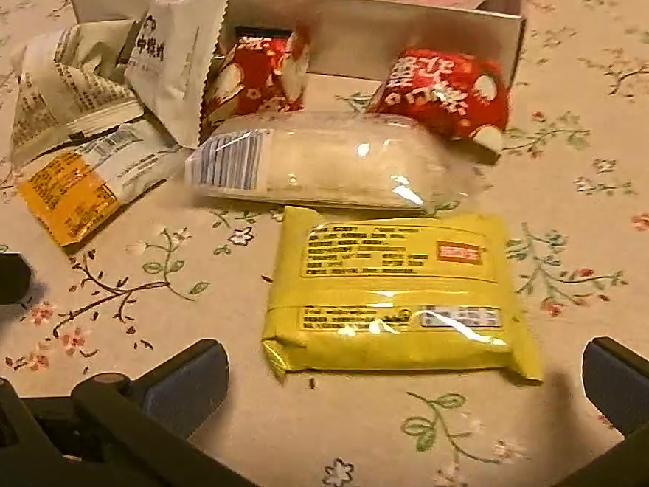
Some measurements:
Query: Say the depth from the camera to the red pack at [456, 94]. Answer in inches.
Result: Depth: 8.6 inches.
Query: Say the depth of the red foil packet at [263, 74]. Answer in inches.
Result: Depth: 8.6 inches.
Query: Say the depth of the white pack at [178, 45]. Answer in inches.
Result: Depth: 7.8 inches.
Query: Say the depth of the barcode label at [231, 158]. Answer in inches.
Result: Depth: 7.7 inches.
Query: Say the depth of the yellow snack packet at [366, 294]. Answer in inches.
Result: Depth: 6.3 inches.
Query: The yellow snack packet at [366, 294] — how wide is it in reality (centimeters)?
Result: 4.8 centimeters or so.
